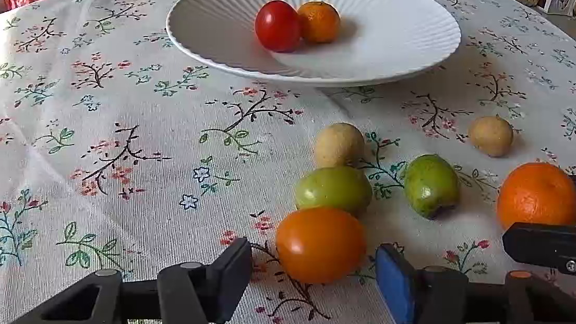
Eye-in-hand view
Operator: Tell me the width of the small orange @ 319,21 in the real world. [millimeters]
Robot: 30 mm.
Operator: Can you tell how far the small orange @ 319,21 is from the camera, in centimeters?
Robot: 27.9 cm.
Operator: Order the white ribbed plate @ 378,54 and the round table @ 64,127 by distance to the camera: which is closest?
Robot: The round table.
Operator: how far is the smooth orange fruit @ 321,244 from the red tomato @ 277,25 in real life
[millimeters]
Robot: 176 mm.
